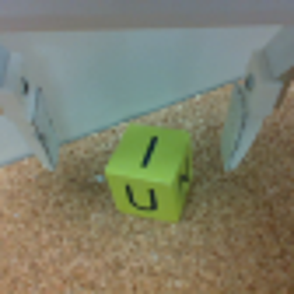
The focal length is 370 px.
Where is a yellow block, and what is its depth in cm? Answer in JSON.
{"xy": [152, 180], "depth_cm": 15.9}
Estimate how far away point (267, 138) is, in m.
0.209
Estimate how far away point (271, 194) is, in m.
0.184
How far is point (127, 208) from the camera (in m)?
0.181
